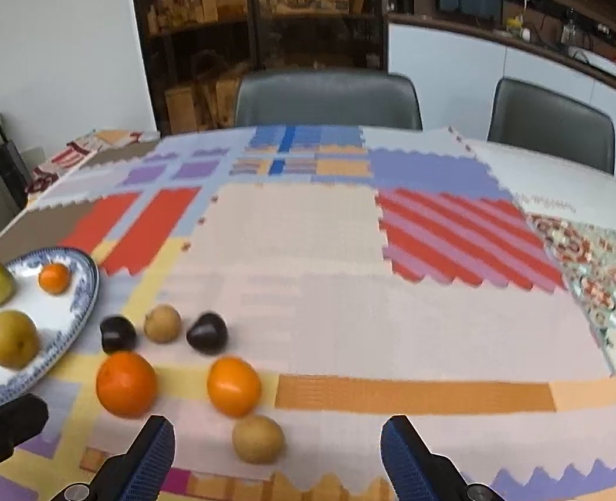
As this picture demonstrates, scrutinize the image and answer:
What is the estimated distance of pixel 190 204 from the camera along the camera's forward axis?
0.415 meters

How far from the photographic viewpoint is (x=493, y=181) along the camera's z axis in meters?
0.477

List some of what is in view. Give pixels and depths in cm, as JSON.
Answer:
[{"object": "blue-patterned plate", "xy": [79, 303], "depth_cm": 26.4}, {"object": "patchwork cloth", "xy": [302, 247], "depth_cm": 33.3}]

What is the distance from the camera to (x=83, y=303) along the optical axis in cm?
26.0

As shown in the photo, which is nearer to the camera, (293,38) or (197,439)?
(197,439)

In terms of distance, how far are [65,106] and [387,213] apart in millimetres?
1850

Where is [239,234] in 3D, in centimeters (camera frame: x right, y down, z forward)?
(-6.7, -1.7, 35.4)

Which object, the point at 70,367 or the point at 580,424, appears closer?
the point at 580,424

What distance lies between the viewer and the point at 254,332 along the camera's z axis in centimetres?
24.9

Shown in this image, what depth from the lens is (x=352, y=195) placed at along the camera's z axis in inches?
16.54

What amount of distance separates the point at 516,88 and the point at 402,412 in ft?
2.862

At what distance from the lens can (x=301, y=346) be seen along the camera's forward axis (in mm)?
239

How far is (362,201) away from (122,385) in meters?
0.315

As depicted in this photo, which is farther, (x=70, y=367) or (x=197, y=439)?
(x=70, y=367)

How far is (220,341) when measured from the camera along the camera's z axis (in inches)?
8.88

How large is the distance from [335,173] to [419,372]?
12.26 inches

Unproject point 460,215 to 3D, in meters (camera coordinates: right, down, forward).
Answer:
(0.172, -0.045, 0.387)

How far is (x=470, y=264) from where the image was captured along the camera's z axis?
1.033 feet
